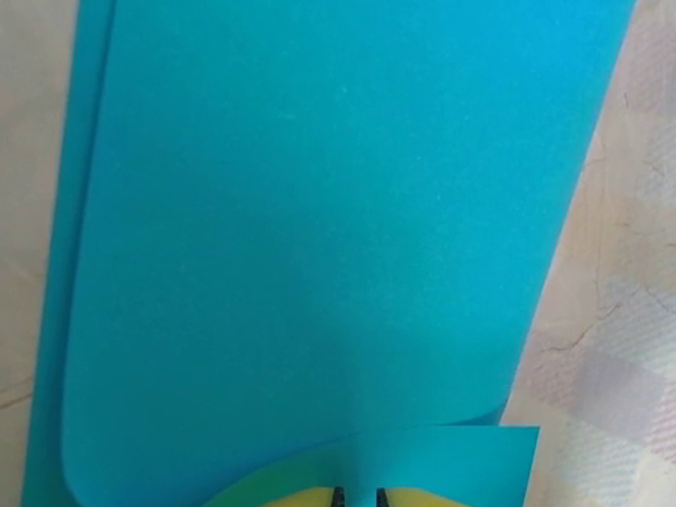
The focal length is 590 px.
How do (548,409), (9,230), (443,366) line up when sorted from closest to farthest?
(9,230), (443,366), (548,409)

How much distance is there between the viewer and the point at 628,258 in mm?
165

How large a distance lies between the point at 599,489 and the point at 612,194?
0.139m

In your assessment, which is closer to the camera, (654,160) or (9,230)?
(9,230)

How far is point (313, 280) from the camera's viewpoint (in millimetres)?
76

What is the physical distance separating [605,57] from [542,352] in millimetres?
66

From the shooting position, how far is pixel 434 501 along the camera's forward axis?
0.258 ft

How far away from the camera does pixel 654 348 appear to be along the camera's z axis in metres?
0.219

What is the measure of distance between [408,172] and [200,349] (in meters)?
0.038

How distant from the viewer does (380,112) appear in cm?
7.6

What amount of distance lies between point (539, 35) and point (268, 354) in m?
0.068

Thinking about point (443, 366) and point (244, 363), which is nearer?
point (244, 363)

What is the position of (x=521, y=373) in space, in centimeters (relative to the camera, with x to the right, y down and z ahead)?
(4.2, 2.8, 13.4)

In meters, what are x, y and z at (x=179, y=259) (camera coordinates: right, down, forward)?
(-0.016, 0.001, 0.061)

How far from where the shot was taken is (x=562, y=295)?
137mm

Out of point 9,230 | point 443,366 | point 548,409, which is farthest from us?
point 548,409

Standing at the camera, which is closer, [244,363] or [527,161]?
[244,363]

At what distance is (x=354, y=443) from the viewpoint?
0.091 m

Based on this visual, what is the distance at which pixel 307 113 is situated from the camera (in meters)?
0.068

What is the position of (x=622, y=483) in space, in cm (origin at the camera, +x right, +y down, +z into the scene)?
(12.7, 10.2, 25.2)

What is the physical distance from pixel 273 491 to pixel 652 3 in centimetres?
12.5

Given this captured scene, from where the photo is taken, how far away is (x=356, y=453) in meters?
0.092

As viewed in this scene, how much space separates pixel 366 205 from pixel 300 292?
0.049ft
